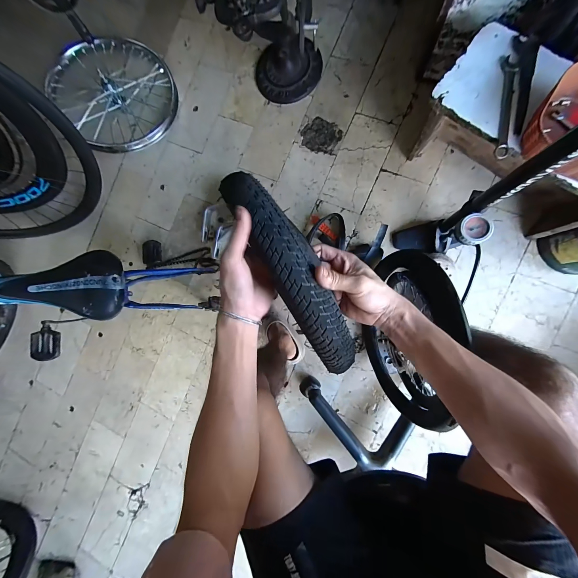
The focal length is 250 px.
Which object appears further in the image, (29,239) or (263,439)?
(29,239)

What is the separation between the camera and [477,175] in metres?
0.726

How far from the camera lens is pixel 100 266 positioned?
48.7 cm

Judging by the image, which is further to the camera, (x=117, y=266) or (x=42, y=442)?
(x=42, y=442)

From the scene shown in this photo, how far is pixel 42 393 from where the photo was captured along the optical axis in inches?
37.75

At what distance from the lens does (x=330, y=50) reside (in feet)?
2.677

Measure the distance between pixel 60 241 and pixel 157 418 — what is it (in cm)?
76.1

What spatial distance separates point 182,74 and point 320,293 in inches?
41.60

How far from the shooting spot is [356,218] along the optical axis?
788mm

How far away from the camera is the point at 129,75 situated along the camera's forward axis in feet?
2.922

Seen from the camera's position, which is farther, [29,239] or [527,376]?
[29,239]

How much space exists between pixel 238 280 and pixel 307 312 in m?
0.089

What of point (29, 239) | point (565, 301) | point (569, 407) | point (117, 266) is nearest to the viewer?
point (569, 407)

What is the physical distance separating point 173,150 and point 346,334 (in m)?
0.926

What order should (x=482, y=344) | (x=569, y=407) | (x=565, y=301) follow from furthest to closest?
(x=565, y=301)
(x=482, y=344)
(x=569, y=407)

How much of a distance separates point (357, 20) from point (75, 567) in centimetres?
207.3

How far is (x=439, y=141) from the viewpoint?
73.4cm

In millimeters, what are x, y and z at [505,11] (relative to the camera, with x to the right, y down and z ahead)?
(466, -597, 538)

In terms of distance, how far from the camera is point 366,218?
781 millimetres

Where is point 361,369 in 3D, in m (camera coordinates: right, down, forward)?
(0.223, 0.249, 0.773)

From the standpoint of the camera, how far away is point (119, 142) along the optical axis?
85.6 centimetres

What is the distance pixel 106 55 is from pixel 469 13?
1.093 metres

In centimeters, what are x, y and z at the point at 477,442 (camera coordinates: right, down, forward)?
(20.1, 16.3, 26.7)
